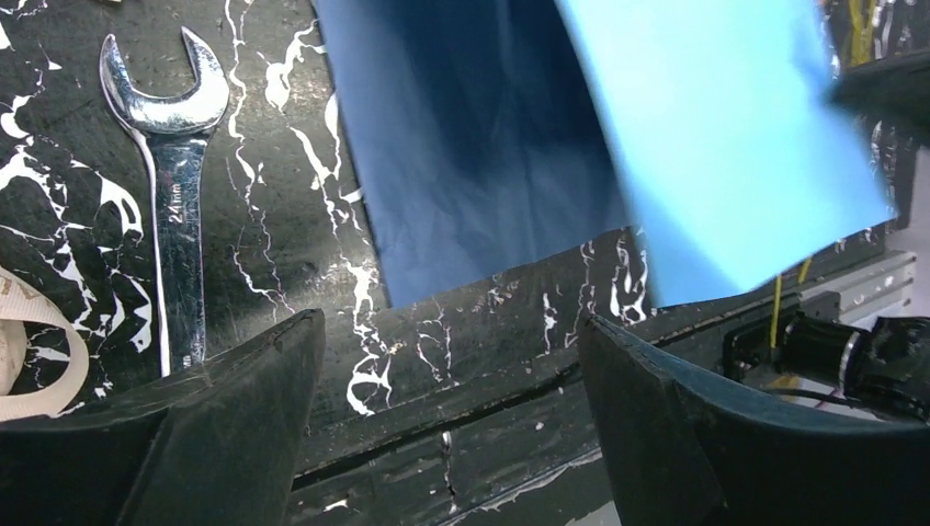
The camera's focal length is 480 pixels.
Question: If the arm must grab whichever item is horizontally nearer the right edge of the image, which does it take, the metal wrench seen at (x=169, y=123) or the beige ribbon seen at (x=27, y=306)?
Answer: the metal wrench

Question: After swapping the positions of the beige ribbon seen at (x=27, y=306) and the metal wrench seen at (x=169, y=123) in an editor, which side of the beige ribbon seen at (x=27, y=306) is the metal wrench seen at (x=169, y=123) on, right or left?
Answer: left

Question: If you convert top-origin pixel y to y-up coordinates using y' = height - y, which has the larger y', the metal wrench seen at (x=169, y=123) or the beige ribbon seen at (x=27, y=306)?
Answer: the metal wrench

